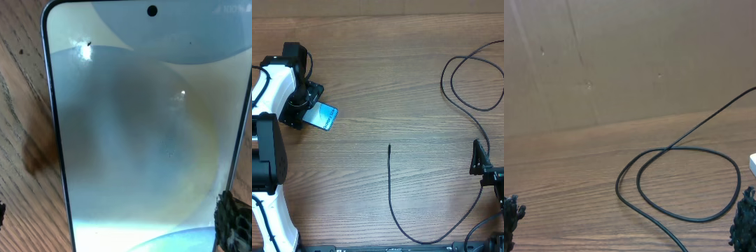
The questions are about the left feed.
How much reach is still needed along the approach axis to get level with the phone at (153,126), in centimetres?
1.0

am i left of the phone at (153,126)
Yes.

